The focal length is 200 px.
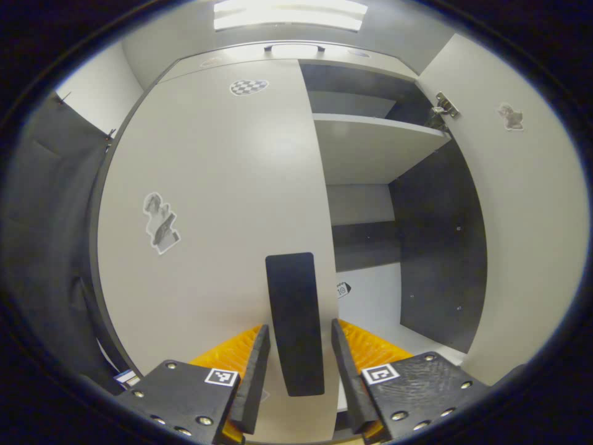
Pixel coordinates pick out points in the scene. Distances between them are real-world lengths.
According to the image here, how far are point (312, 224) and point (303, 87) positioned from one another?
0.203 meters

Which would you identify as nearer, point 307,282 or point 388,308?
point 307,282

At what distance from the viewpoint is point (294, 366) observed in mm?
115

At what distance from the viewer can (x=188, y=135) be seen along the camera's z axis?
0.174m

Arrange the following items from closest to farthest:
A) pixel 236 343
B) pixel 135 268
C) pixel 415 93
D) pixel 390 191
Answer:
pixel 236 343 → pixel 135 268 → pixel 415 93 → pixel 390 191

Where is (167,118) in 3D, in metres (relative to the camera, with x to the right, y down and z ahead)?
(-0.166, -0.152, 0.180)

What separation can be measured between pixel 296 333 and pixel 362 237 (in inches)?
16.82

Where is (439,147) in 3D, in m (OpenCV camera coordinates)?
(0.263, -0.158, 0.269)

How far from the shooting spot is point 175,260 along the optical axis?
0.148 m

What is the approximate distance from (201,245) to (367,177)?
42.9 centimetres

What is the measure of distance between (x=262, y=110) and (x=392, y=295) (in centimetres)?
56.1

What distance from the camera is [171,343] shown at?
13.0 centimetres

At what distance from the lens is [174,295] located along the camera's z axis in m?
0.141

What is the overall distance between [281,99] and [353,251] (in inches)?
17.18

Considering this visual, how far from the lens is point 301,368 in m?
0.114

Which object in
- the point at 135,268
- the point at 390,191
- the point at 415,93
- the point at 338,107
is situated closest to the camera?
the point at 135,268

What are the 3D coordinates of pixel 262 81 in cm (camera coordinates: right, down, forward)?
(-4.6, -21.5, 20.0)

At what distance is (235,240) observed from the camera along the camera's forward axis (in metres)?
0.155

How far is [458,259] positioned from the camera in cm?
26.6

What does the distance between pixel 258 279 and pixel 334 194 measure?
0.427 metres

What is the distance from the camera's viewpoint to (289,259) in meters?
0.150

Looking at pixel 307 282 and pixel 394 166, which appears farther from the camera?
pixel 394 166
